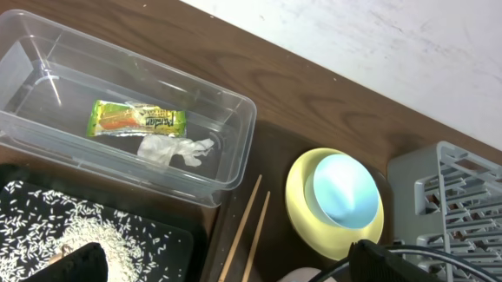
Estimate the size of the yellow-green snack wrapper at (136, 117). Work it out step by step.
Physical size: about 13.2 cm
Endpoints: (90, 117), (185, 118)
Size in pixels = sqrt((185 - 90)^2 + (118 - 117)^2) = 95 px
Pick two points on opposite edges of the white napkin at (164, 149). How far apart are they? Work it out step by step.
Physical size: about 9.9 cm
Endpoints: (139, 148), (207, 153)
Size in pixels = sqrt((207 - 139)^2 + (153 - 148)^2) = 68 px
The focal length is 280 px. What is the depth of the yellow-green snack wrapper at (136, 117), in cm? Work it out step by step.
Depth = focal length * physical size / size in pixels = 280 * 13.2 / 95 = 38.9 cm
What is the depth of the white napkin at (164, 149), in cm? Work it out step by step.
Depth = focal length * physical size / size in pixels = 280 * 9.9 / 68 = 40.8 cm
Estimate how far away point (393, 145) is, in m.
0.57
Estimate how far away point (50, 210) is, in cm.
35.0
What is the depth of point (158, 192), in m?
0.40
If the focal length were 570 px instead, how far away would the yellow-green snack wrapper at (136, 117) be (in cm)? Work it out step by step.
Depth = focal length * physical size / size in pixels = 570 * 13.2 / 95 = 79.2 cm
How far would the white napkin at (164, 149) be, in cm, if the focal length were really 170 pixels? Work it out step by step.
Depth = focal length * physical size / size in pixels = 170 * 9.9 / 68 = 24.8 cm
